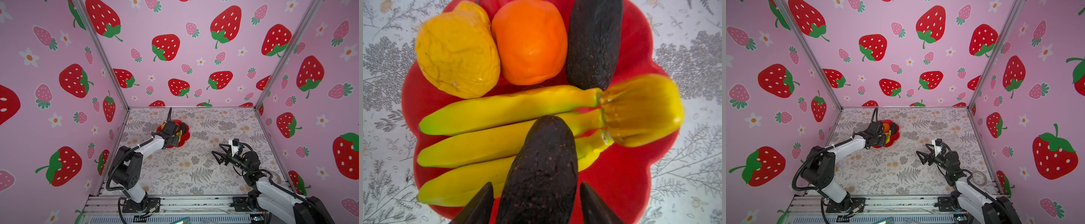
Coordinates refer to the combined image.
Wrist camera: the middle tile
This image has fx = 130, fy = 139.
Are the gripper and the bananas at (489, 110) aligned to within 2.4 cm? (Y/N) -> N
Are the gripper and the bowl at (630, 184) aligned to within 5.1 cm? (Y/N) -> N
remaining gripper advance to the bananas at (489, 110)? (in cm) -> 3.5 cm ahead.
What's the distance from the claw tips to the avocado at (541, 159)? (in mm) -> 37 mm, roughly.
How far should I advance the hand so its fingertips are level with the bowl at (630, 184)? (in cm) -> Something like 0.7 cm.
